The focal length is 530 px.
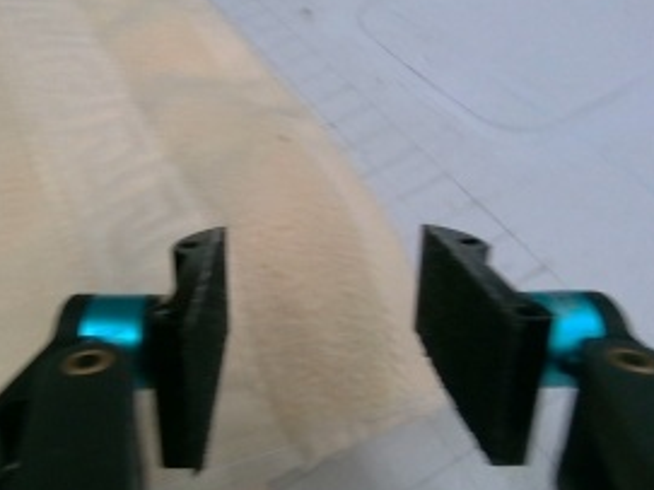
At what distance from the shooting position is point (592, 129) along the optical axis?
0.805 feet

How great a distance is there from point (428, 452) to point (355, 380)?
32 mm

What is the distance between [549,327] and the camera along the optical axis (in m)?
0.07

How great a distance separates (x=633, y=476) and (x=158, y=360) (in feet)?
0.19

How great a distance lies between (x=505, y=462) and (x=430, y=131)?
0.629 ft

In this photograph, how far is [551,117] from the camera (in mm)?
251

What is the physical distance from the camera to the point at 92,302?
3.03 inches

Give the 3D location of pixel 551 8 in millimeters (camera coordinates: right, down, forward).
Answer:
(121, -128, 300)

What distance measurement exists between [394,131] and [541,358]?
192 millimetres

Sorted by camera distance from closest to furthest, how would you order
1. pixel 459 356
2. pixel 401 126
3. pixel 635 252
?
pixel 459 356, pixel 635 252, pixel 401 126

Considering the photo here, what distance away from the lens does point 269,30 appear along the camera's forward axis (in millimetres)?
315

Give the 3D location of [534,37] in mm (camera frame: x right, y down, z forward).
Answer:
(107, -108, 286)

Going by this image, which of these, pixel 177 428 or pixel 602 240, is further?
pixel 602 240

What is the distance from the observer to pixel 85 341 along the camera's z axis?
72 millimetres

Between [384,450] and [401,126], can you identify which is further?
[401,126]

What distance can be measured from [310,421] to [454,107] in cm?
16.9

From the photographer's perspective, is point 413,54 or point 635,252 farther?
point 413,54

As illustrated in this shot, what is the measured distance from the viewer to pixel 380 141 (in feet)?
0.83

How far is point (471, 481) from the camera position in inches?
6.45

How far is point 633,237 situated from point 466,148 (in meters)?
0.07

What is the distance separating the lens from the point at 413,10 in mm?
311

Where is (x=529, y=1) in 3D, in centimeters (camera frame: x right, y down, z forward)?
(11.1, -13.6, 30.6)

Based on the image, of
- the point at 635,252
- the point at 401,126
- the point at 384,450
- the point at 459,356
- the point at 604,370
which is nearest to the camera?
the point at 604,370
